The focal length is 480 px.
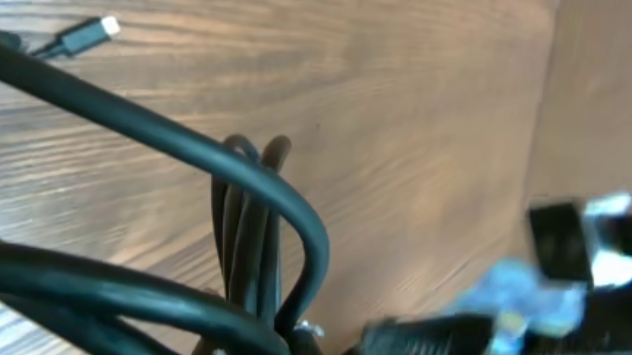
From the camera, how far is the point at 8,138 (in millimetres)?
207

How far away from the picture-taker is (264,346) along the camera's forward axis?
7.4 centimetres

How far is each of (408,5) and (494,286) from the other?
610mm

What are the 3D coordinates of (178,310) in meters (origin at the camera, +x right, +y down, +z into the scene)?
(-0.019, 0.018, 0.064)

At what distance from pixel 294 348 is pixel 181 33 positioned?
229 millimetres

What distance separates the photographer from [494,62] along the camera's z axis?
62.8cm

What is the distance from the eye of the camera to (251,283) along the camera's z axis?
0.320ft

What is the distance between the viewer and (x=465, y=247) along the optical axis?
0.716m

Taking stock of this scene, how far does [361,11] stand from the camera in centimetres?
39.1

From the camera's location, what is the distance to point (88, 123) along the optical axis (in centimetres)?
23.7

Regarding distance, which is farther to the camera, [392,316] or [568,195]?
[568,195]

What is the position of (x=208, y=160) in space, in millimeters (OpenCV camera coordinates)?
(-19, -3, 83)

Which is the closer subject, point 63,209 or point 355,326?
point 63,209

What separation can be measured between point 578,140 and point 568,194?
0.302 feet

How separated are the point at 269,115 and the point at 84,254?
155 millimetres

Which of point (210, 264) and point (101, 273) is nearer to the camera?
point (101, 273)

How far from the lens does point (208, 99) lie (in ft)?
0.960

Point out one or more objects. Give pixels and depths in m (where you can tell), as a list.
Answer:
- silver-tipped plug (107, 25): 0.231 m
- cords (135, 135)
